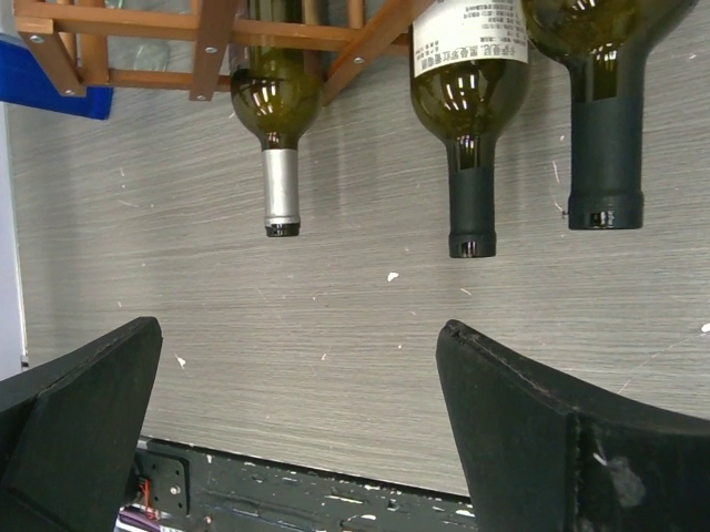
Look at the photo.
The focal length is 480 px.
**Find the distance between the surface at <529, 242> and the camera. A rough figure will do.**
Estimated at 39 cm.

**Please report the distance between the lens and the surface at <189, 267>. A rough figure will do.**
Looks like 53 cm.

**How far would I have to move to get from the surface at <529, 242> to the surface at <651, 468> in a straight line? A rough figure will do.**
Best guess: 34 cm.

